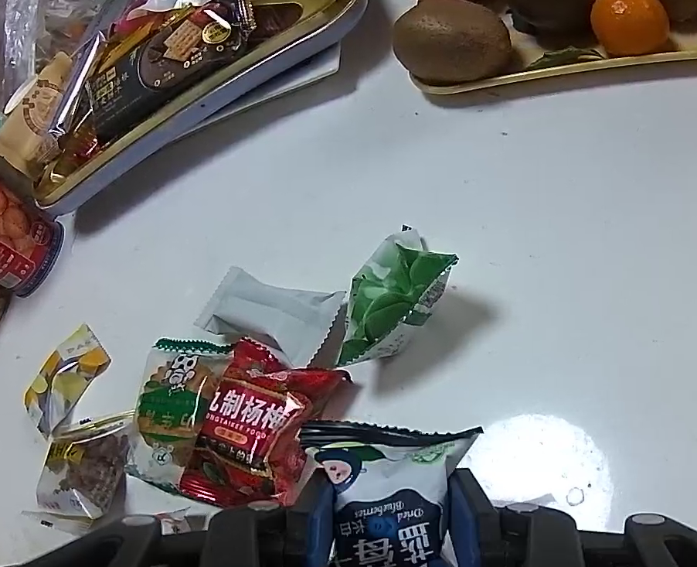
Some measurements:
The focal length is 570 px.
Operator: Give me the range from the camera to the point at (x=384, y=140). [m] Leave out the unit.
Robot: 0.323
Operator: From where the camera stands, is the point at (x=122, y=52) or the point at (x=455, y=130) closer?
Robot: point at (x=455, y=130)
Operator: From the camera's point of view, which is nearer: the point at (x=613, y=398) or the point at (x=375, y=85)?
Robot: point at (x=613, y=398)
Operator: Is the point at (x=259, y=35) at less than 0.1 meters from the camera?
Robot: Nope
